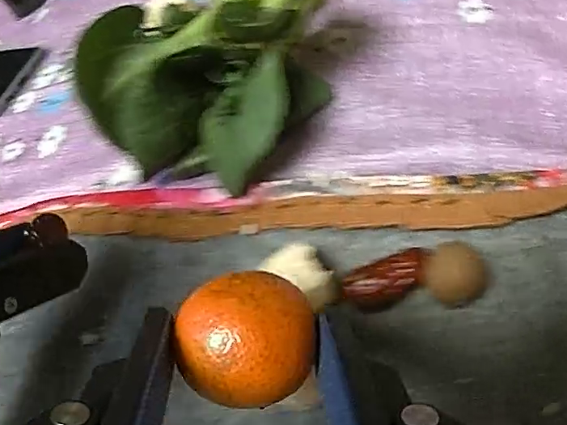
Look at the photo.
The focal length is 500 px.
the orange depth from viewpoint:
4 in
